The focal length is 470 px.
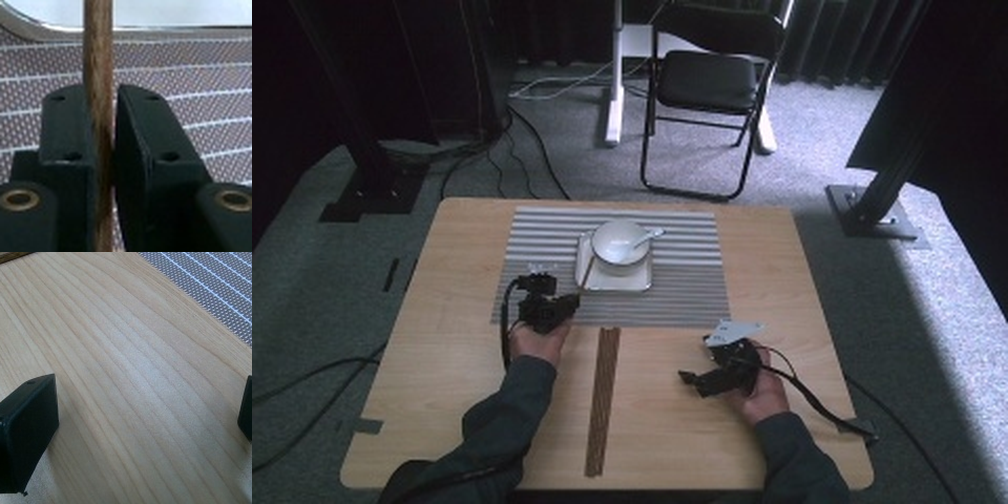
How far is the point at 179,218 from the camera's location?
0.263 feet

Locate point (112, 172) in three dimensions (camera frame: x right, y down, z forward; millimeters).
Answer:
(-3, 10, 101)

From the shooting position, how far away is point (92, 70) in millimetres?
103

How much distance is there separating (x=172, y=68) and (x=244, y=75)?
3.7 cm

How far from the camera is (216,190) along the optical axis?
7.7 cm

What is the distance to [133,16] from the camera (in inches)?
7.62

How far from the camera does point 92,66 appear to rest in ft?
0.338

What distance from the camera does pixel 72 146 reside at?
81mm

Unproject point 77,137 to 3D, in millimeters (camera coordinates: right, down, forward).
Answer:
(-9, 2, 83)

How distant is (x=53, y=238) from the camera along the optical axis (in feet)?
0.210

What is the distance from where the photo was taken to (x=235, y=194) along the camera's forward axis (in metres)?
0.077

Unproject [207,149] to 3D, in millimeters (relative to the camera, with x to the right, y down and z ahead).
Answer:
(30, 9, 186)

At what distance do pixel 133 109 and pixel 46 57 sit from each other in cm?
8.3

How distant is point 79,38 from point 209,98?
0.202 ft

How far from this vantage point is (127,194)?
0.296 feet

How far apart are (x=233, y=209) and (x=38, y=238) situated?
0.096 feet

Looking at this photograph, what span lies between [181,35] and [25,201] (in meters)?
0.130

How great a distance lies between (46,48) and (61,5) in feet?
0.069
